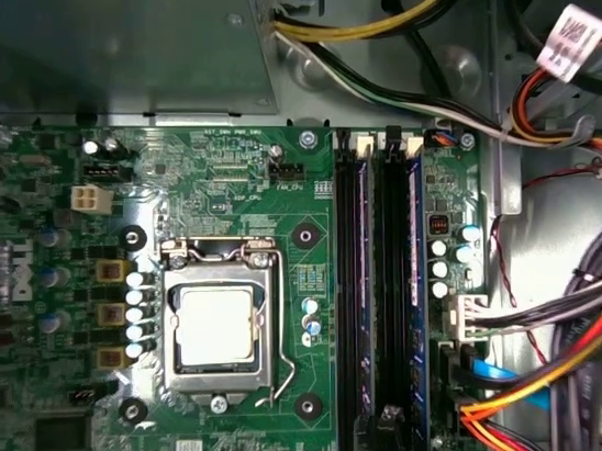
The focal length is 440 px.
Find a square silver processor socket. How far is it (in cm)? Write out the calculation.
Location: (215, 313)
Endpoints: (215, 285), (215, 364)
Size in pixels = 364 - 285 = 79 px
True size ≈ 3.3 cm
Distance = focal length * true size / size in pixels = 440 * 3.3 / 79 = 18.4 cm
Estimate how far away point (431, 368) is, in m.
0.191
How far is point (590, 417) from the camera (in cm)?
14.1
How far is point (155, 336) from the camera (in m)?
0.184
